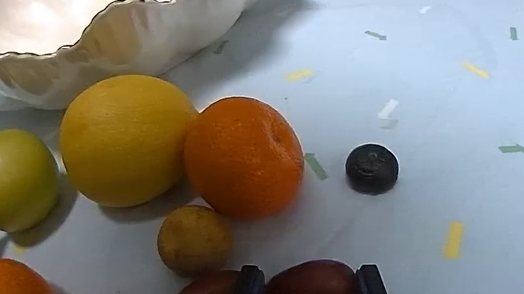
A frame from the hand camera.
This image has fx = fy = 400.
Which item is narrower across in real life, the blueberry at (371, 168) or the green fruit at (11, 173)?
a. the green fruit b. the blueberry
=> b. the blueberry
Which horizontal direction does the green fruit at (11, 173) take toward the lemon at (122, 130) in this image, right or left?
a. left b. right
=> b. right
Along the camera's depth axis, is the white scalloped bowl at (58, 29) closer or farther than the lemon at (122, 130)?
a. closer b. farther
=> b. farther
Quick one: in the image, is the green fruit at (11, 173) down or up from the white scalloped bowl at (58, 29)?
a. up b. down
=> b. down
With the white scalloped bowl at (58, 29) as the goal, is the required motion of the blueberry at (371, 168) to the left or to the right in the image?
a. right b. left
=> b. left
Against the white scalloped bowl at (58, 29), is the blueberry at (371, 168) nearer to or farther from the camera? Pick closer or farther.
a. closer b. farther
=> a. closer
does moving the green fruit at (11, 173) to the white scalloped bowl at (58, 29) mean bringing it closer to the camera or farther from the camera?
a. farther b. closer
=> a. farther
